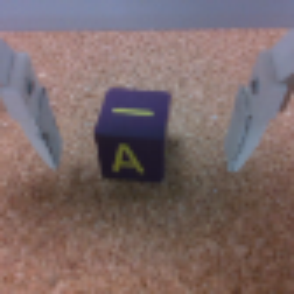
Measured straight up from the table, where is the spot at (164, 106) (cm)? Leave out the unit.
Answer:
3.5
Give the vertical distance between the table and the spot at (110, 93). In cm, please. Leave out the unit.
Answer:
3.5
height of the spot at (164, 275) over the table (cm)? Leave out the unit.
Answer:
0.0
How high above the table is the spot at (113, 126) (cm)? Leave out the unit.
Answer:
3.5
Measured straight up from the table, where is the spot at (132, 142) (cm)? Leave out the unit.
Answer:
2.9
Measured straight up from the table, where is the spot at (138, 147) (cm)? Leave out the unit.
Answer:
2.7
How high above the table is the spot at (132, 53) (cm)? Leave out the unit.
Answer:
0.0
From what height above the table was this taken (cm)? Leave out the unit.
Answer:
16.0
